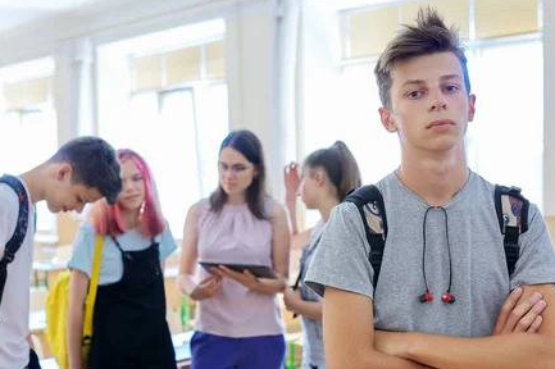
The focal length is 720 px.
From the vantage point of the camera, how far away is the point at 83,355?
246 centimetres

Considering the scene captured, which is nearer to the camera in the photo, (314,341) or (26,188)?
(26,188)

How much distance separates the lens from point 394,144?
19.8ft

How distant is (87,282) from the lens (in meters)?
2.41

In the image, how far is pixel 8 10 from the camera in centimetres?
871

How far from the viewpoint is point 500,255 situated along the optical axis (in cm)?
126

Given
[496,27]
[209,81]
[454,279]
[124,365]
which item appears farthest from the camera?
[209,81]

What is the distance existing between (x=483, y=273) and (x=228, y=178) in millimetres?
1631

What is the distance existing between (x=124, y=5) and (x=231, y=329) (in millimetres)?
6059

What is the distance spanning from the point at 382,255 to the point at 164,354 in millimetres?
1480

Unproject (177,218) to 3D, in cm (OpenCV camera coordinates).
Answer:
(-113, 39, 813)

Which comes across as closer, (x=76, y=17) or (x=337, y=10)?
(x=337, y=10)

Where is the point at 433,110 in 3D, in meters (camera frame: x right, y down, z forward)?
(0.26, -0.12, 1.23)

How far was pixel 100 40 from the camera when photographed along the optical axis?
828 cm

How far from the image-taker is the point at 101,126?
8442 mm

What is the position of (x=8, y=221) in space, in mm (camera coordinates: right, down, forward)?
(-715, 97, 1894)

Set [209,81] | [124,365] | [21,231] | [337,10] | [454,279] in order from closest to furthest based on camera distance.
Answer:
[454,279], [21,231], [124,365], [337,10], [209,81]

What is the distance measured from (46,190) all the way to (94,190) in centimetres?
15

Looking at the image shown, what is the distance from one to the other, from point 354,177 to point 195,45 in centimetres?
538

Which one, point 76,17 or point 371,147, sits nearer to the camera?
point 371,147

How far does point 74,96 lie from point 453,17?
4773 millimetres

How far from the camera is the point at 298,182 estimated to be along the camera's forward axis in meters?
3.57

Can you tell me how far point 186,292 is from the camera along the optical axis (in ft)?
9.03
